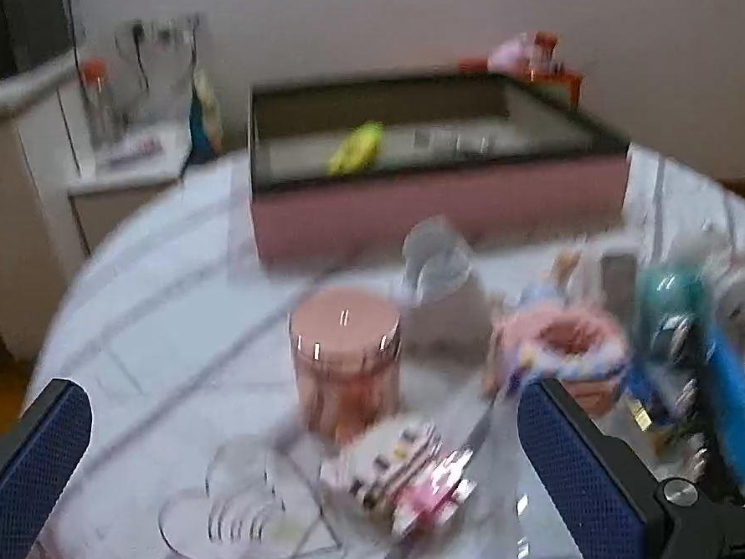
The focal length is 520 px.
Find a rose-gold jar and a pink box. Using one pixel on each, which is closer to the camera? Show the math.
Rose-gold jar: at (346, 330), depth ≈ 19.8 cm
Pink box: at (532, 179), depth ≈ 32.6 cm
Comparison: 19.8 < 32.6
Closer: rose-gold jar
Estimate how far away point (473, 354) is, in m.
0.240
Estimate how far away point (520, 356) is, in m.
0.170
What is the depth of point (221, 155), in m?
1.361
